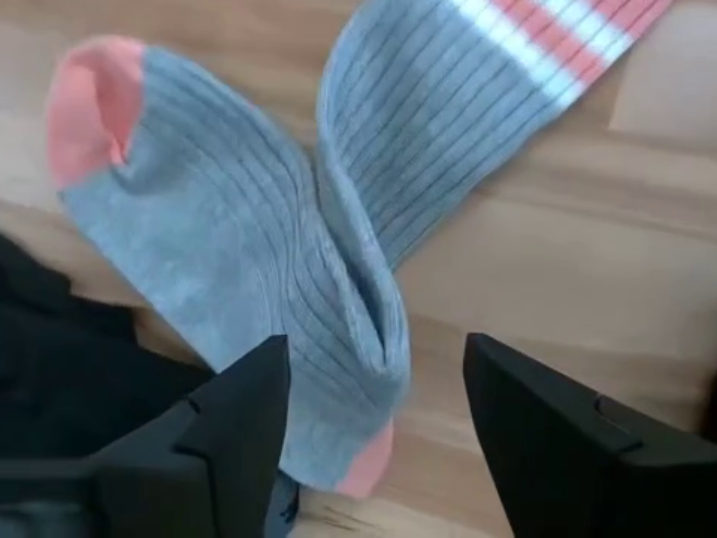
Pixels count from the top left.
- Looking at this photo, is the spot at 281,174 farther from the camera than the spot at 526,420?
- yes
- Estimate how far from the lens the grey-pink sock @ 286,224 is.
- Somewhere near 17.4 cm.
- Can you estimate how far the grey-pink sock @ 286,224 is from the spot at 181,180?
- Looks like 5.0 cm.
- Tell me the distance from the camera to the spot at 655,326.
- Somewhere near 17.6 cm.
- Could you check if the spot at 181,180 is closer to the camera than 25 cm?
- yes
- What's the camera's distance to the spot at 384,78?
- 16.4 cm, roughly.
